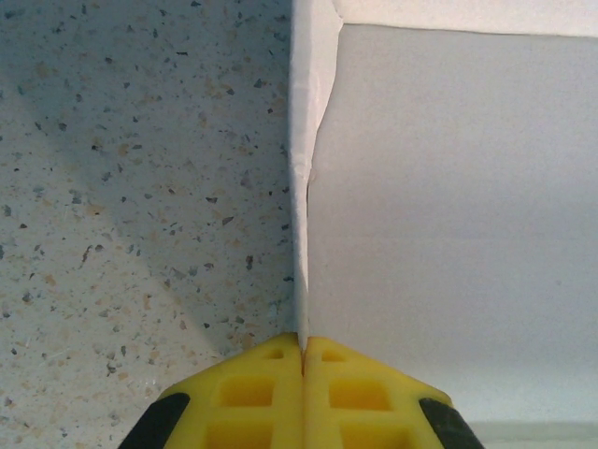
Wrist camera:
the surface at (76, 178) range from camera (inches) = 4
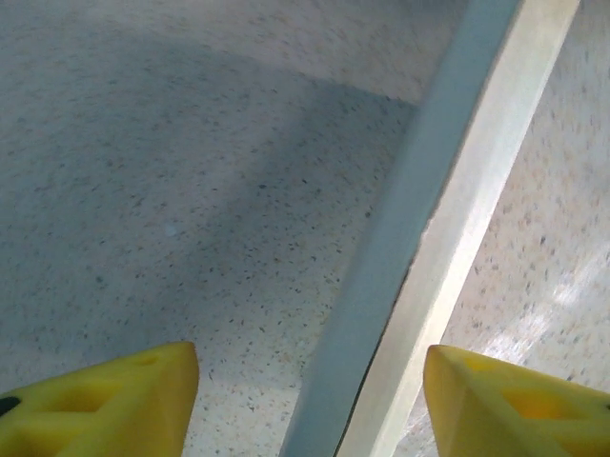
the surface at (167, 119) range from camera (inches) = 11
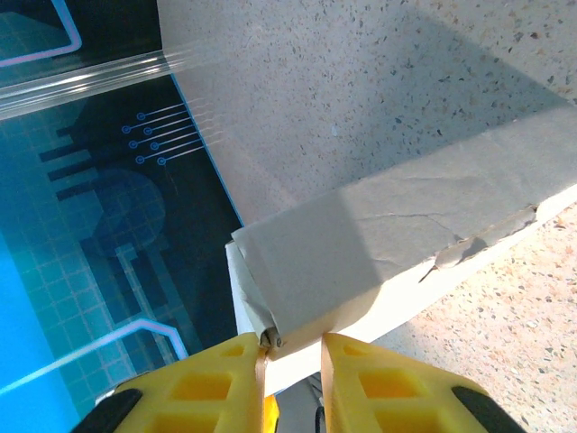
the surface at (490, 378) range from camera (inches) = 9
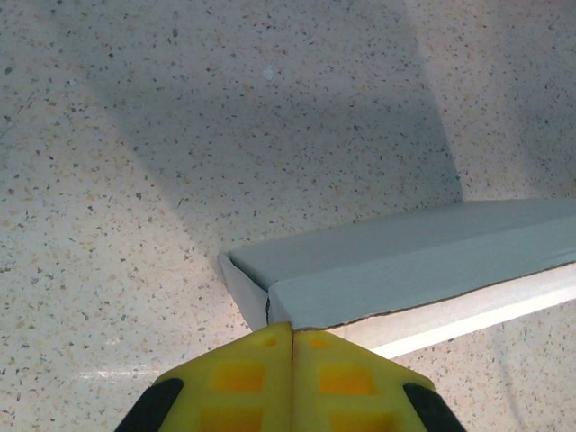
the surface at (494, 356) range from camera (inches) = 11
